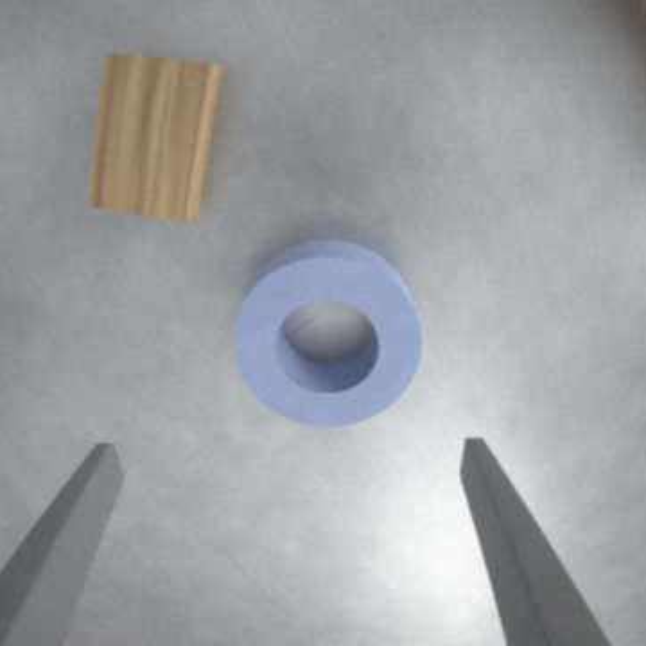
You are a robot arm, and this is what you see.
TCP correction for the block near (151, 135) (cm; count right and up as positive): -4, 6
the roll of tape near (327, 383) lateral offset from jaws (cm; use signs: + is right): 1
vertical fingertip jog to the surface at (289, 594) in wrist frame (cm; positive means up): -15
